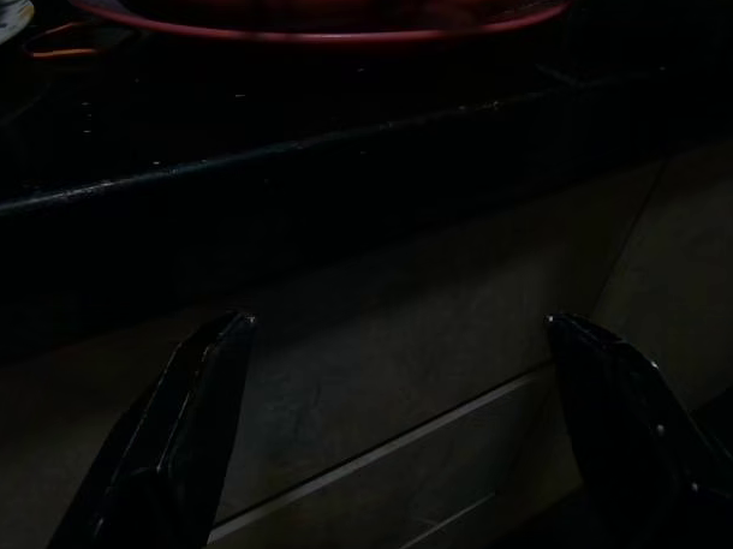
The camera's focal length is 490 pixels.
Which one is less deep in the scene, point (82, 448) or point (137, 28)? point (137, 28)
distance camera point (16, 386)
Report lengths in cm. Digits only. 15.7
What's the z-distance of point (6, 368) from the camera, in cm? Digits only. 15.1
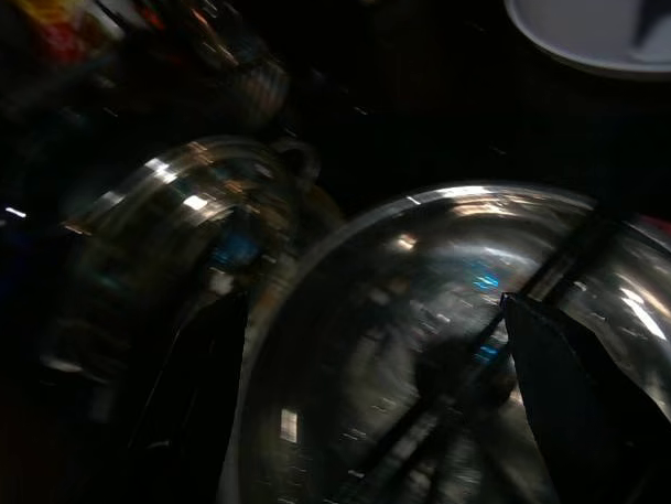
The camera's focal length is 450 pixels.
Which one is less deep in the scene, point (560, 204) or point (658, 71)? point (560, 204)
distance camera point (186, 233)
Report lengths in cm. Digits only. 31.1
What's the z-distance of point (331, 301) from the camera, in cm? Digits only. 20.8
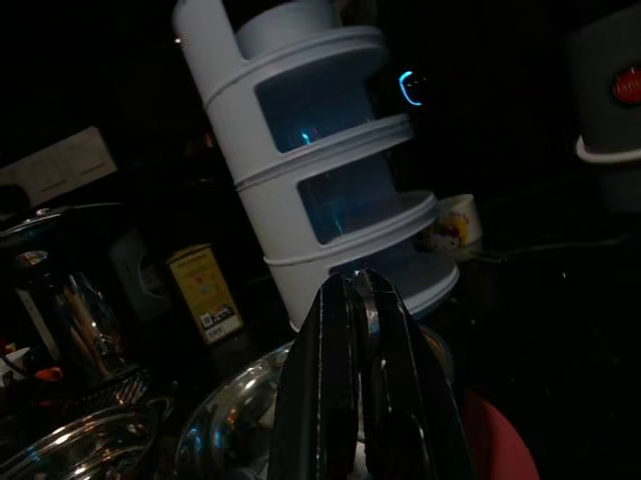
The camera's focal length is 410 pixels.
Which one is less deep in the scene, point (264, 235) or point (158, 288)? point (264, 235)
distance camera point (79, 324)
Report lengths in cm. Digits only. 48.9
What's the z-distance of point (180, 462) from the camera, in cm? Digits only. 23.7
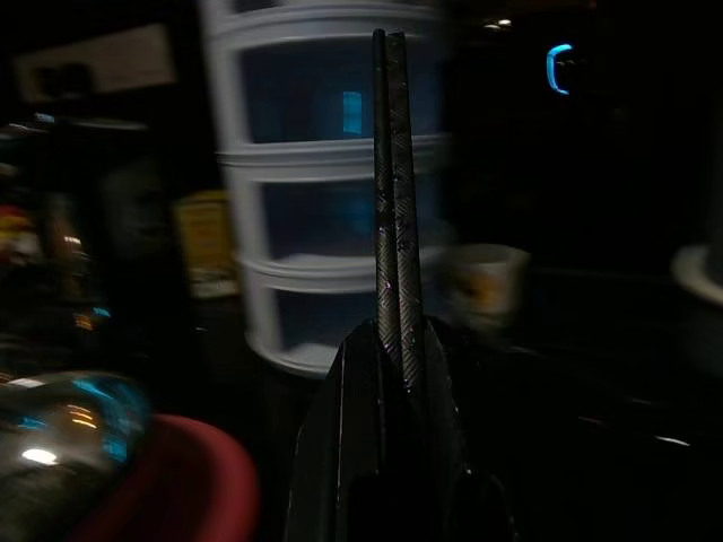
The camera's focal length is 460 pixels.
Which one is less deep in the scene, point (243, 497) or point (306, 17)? point (243, 497)
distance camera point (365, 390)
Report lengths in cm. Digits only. 7.7
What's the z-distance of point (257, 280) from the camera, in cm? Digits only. 43.3
